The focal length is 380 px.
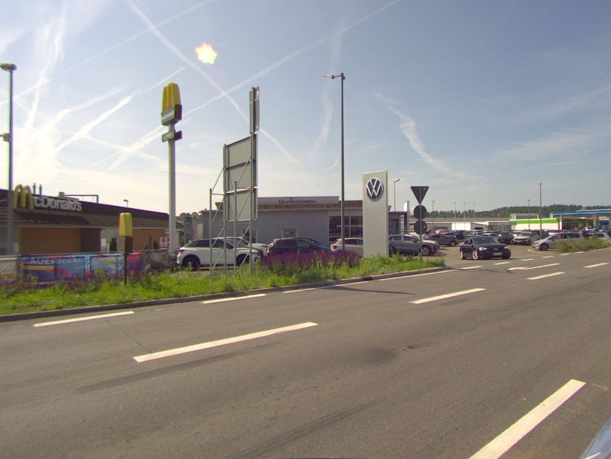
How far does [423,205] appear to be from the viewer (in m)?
15.7

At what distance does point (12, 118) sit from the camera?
1455cm

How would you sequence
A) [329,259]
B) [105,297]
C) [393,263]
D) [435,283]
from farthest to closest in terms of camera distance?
[393,263], [329,259], [435,283], [105,297]

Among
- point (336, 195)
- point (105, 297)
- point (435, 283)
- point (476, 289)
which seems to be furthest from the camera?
point (336, 195)

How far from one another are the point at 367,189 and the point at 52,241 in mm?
20515

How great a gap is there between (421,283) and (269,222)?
19616mm

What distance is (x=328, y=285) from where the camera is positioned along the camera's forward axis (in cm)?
1069

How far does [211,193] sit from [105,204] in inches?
907

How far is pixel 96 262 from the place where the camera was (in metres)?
15.3

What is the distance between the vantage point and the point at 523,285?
10042mm

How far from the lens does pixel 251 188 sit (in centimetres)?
1124

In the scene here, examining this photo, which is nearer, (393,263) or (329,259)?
(329,259)

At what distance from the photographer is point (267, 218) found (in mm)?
29312

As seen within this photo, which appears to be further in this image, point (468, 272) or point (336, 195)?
point (336, 195)

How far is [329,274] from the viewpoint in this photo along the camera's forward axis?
11284mm

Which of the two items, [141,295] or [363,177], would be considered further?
[363,177]

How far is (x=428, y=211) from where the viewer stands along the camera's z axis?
15762mm

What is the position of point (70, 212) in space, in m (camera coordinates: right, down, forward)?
(-15.09, -1.05, 25.10)

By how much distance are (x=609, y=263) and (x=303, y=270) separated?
14.2 m

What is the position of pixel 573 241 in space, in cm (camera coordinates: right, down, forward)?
(1916, 85, 2622)

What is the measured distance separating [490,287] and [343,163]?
8.41m

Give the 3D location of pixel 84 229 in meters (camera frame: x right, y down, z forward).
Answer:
(-15.80, -0.03, 27.98)

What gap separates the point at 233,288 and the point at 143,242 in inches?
1350
